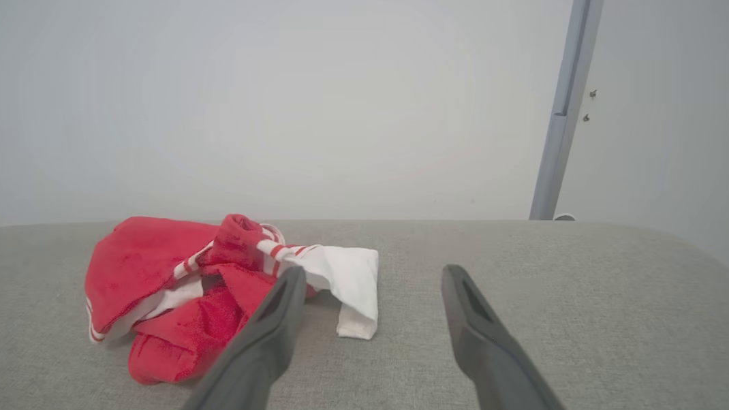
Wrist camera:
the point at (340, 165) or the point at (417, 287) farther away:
The point at (340, 165)
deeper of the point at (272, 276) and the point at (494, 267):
The point at (494, 267)
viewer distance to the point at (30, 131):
557 mm
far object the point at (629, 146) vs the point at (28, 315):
The point at (629, 146)
